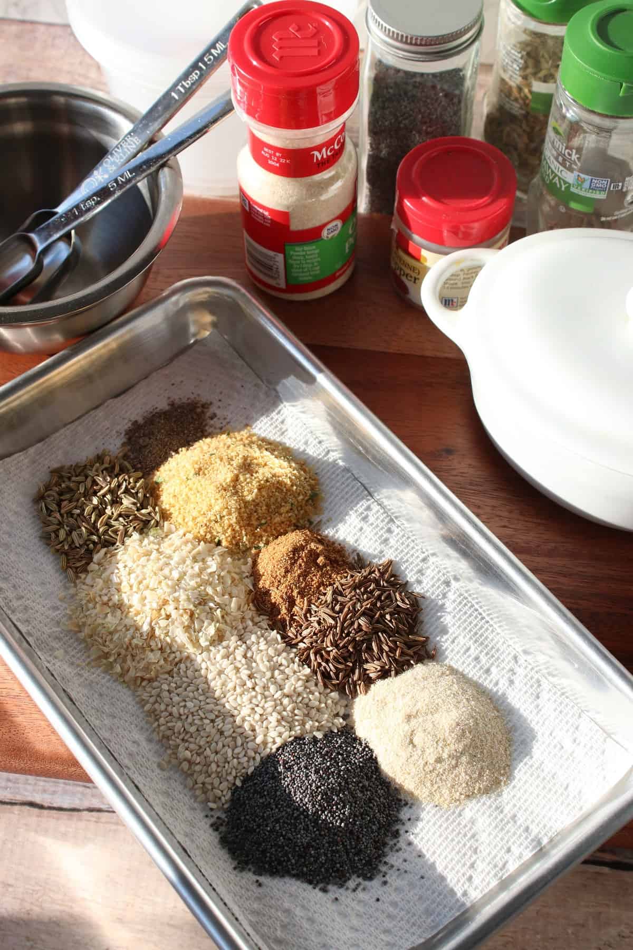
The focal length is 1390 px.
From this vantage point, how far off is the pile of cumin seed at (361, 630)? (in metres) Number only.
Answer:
0.513
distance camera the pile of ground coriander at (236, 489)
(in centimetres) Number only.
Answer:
53.9
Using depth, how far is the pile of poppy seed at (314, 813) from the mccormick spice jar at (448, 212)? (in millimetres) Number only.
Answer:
234
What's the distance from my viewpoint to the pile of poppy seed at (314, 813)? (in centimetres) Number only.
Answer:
48.8
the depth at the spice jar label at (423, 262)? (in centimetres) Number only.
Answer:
56.4
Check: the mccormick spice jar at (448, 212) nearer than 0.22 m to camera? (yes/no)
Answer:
No.
